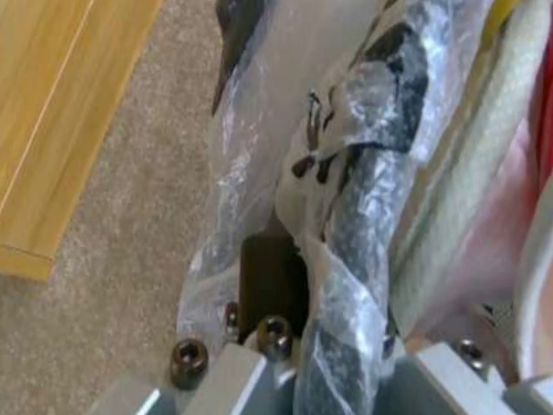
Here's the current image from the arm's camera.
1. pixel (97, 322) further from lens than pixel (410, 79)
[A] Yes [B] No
A
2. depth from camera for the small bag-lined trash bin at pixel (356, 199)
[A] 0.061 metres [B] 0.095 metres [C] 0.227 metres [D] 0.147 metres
B
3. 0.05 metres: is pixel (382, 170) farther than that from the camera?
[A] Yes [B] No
A
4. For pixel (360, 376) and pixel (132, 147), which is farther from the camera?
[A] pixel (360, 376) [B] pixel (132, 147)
B
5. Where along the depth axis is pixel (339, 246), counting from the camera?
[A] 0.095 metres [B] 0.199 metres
A
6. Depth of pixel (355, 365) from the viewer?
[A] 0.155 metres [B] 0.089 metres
B
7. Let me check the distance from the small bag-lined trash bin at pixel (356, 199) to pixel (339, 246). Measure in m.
0.009 metres
